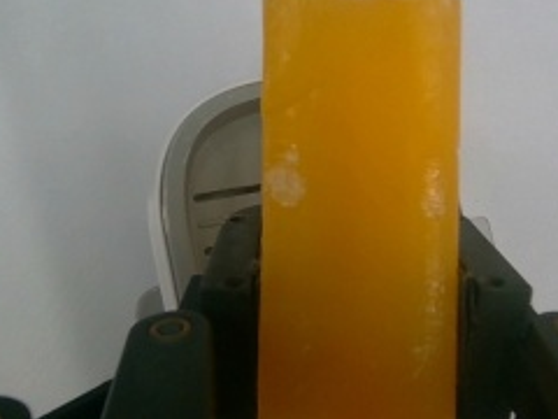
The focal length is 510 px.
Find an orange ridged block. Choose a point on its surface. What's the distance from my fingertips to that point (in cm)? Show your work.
Where the fingertips would meet: at (339, 248), depth ≈ 11.2 cm
Orange ridged block: at (363, 47), depth ≈ 7.1 cm
Forward = object depth - fingertip depth = 7.1 - 11.2 = -4.1 cm
Right of the fingertips ≈ 0.0 cm
Down from the fingertips ≈ -3.0 cm
Distance = √(forward² + right² + down²) = √((-4.1)² + 0.0² + (-3.0)²) = 5.1 cm
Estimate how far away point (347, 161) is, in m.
0.07
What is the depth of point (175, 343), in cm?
7.0
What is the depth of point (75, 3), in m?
0.20
